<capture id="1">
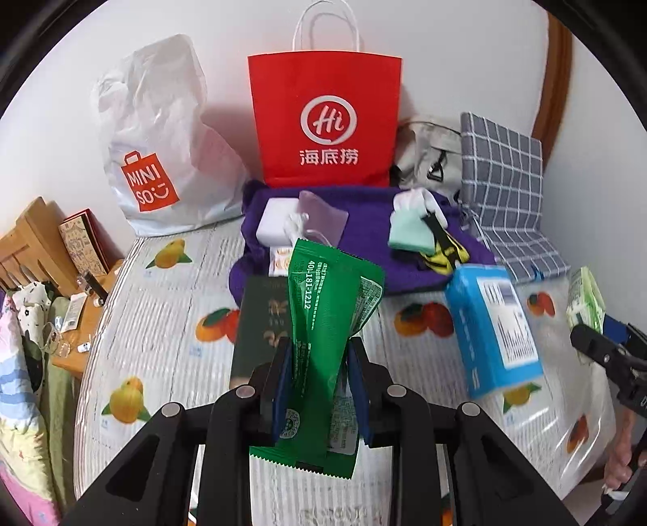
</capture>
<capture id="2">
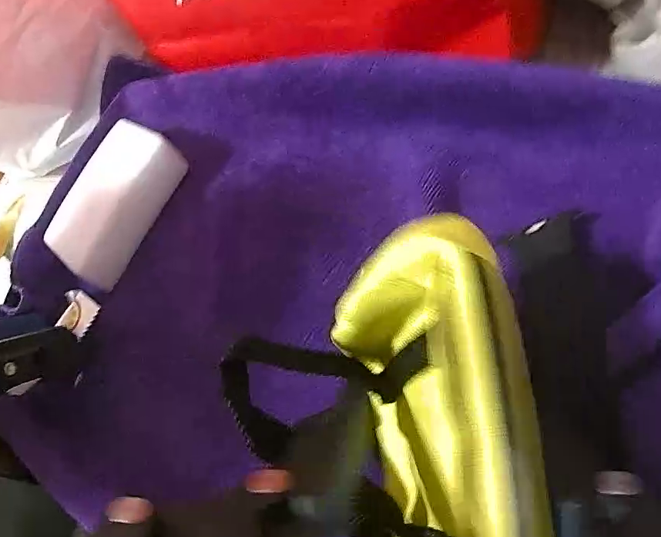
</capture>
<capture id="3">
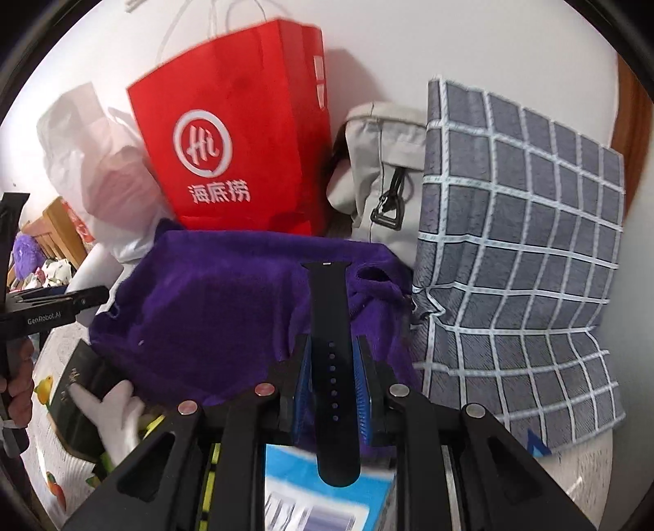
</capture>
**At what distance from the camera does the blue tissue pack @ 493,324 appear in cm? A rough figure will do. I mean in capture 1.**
22 cm

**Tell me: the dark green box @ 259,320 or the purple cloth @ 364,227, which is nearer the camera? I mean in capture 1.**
the dark green box

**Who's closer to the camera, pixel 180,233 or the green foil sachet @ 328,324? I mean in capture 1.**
the green foil sachet @ 328,324

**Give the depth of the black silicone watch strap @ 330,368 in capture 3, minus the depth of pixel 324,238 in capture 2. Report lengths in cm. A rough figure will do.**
-9 cm

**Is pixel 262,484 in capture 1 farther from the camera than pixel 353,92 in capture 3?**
no

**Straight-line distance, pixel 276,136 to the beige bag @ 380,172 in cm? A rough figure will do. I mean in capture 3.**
11 cm

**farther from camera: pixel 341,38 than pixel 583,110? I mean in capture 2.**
yes

